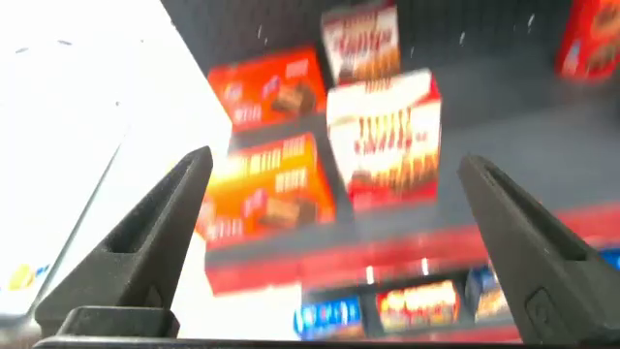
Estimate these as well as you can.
How far from pixel <400, 293> is pixel <128, 243> in cm? Tell me briefly.
Answer:
The distance from pixel <128, 243> to pixel <400, 293> is 61.9 cm.
I need to know which of pixel <596, 66> and pixel <395, 132> is farther from the camera. Tell me briefly.
Answer:
Checking pixel <596, 66> against pixel <395, 132>, the farther from the camera turns out to be pixel <596, 66>.
Where along the depth axis is pixel <400, 293>, counting from the camera in cm? Tell me briefly.
Answer:
The range from the camera to pixel <400, 293> is 62.0 cm.
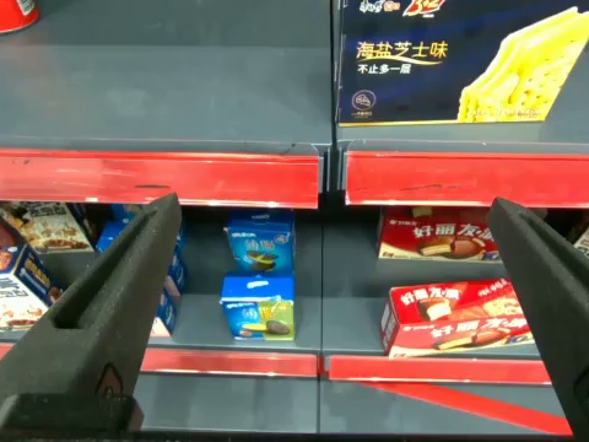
How far from pixel <225, 127> is pixel <403, 157> in cm? Tell me briefly.
Answer:
The distance from pixel <403, 157> to pixel <225, 127> is 13.5 cm.
I need to know which of pixel <103, 210> and pixel <195, 177> is farther from the camera. Tell me briefly.
Answer:
Checking pixel <103, 210> against pixel <195, 177>, the farther from the camera turns out to be pixel <103, 210>.
Where along the depth axis is pixel <403, 157>, counting from the camera in cm? Tell me briefly.
Answer:
The range from the camera to pixel <403, 157> is 29.1 cm.
